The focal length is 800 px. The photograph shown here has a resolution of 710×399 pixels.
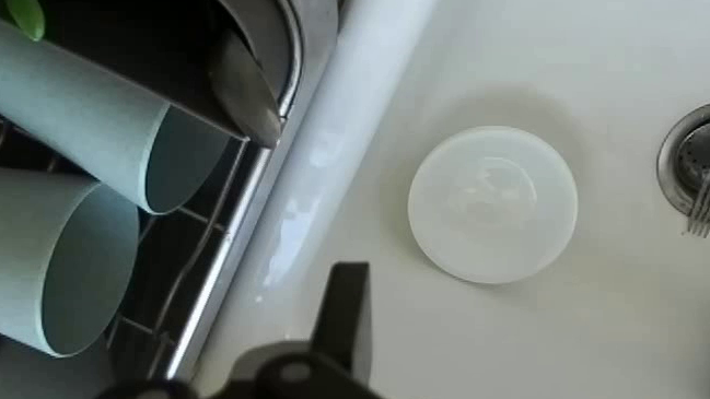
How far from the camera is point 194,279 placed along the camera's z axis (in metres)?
0.504

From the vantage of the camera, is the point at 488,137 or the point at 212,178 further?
the point at 488,137

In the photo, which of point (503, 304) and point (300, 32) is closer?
point (300, 32)

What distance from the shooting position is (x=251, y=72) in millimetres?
313

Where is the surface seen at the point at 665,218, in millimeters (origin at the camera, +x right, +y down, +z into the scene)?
(266, 16, 666)

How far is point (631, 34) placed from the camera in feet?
1.965

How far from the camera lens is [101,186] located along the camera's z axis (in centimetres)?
42.5

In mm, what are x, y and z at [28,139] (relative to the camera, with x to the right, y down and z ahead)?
(-187, -35, 487)

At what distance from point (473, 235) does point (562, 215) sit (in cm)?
7.6

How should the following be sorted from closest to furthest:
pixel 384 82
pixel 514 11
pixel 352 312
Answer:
pixel 352 312
pixel 384 82
pixel 514 11

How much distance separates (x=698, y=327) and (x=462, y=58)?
32.6 cm

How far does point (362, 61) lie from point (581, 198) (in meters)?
0.306

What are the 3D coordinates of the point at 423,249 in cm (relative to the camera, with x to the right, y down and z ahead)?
(5.9, 4.3, 67.4)

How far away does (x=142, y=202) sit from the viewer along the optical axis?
1.246 ft

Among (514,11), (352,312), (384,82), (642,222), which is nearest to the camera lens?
(352,312)

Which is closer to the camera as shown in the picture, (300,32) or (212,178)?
(300,32)

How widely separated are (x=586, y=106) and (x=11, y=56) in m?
0.424

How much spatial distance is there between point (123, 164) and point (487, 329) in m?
0.429

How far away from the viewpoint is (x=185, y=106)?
32.5 centimetres

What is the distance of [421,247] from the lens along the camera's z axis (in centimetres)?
67.6

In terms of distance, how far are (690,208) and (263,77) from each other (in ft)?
1.565

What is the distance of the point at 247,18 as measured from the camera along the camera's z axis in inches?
12.11

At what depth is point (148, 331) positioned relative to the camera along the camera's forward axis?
0.528 metres
